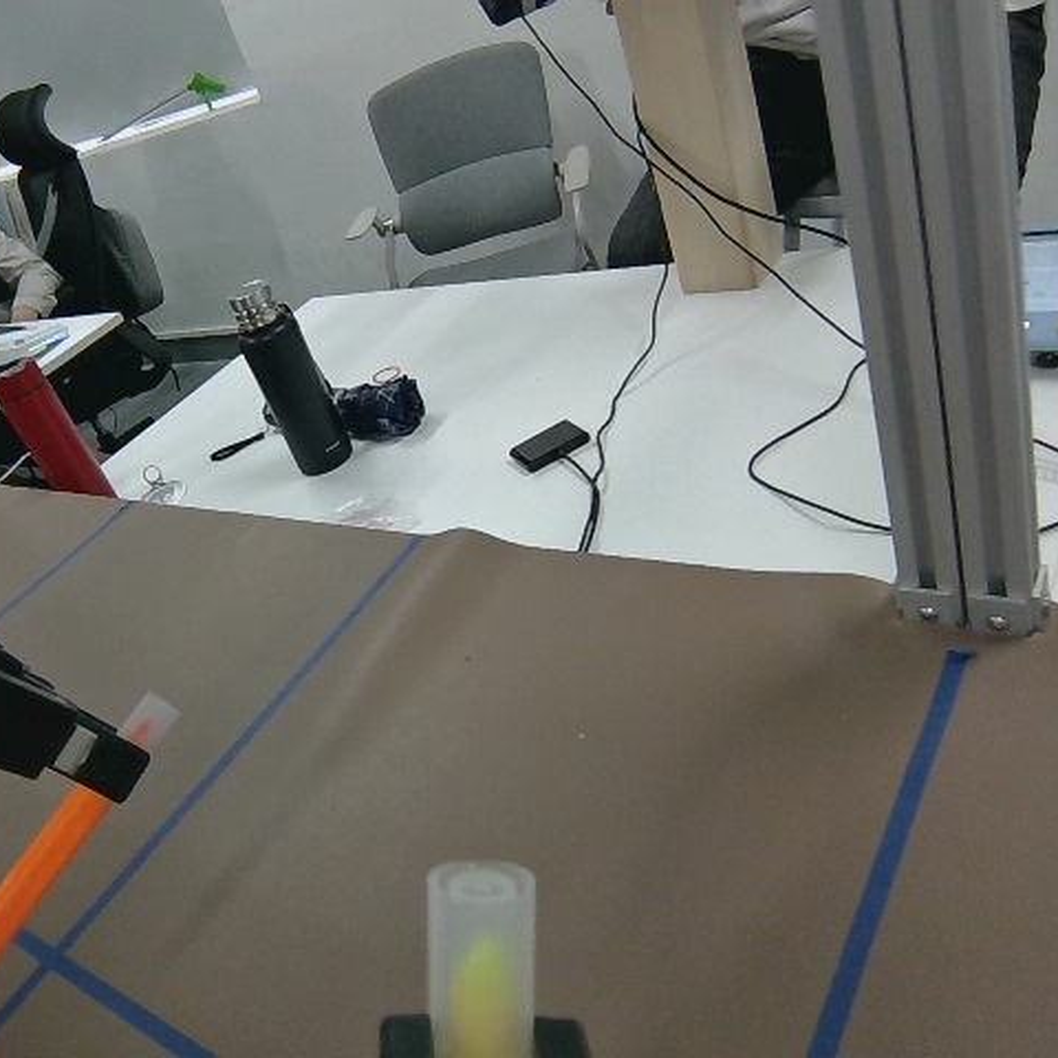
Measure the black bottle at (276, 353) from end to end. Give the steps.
Physical span ≈ 23.1 cm
Opposite edges: (244, 288), (334, 467)
Span in pixels = √((334 − 244)² + (467 − 288)²) = 200 px
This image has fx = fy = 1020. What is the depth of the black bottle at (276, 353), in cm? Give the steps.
Depth = focal length × physical span / span in pixels = 1020 × 23.1 / 200 = 117.8 cm
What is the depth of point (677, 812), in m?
0.517
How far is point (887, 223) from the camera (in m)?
0.434
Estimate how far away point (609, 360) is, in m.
1.174
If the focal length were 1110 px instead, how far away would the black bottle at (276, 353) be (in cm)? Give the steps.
Depth = focal length × physical span / span in pixels = 1110 × 23.1 / 200 = 128.2 cm
